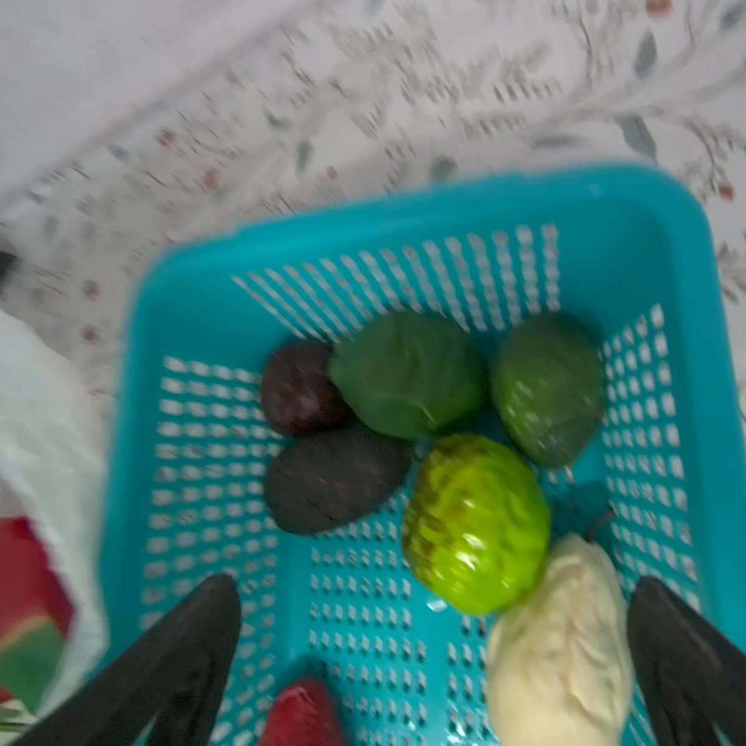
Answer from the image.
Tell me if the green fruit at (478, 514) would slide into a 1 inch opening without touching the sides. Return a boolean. False
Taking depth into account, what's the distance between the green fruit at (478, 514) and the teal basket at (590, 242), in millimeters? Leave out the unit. 119
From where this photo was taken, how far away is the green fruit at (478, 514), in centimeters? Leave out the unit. 18.0
